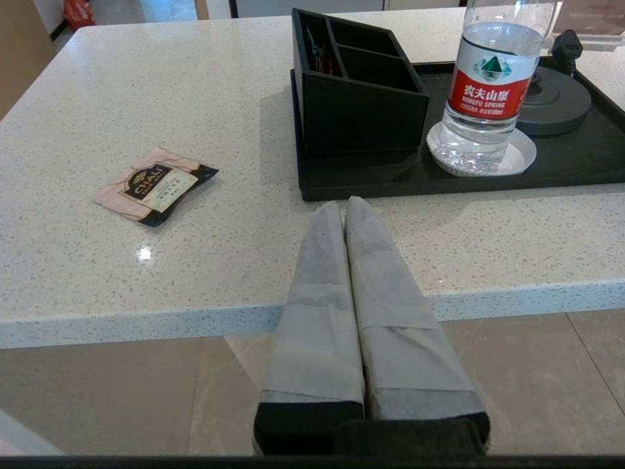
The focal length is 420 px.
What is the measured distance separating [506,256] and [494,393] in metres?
0.94

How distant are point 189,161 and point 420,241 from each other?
0.23 m

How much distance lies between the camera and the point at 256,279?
12.97 inches

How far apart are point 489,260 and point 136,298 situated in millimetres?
277

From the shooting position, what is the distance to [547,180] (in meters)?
0.40

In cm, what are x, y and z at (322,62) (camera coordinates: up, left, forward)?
(17.0, -1.0, 42.1)

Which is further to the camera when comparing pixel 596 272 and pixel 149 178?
pixel 149 178

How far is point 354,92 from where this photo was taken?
1.268 ft

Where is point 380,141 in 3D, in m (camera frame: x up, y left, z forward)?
(0.092, -0.068, 0.425)

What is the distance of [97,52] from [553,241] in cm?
66.1

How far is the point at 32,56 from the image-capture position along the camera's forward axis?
234.5 cm

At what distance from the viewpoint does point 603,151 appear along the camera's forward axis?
0.43 meters

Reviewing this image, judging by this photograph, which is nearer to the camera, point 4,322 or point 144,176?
point 4,322

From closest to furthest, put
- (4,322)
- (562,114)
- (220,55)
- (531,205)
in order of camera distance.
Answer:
(4,322), (531,205), (562,114), (220,55)

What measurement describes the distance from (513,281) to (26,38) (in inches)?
112.43

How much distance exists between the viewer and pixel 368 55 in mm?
444

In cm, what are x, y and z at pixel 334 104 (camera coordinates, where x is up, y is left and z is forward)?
(11.9, -2.0, 39.2)

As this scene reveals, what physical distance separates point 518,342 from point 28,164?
1245mm

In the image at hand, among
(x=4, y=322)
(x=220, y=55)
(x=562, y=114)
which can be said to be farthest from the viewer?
(x=220, y=55)

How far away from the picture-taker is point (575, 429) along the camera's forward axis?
1.06 m

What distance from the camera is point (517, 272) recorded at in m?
0.33

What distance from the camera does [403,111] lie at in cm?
40.3
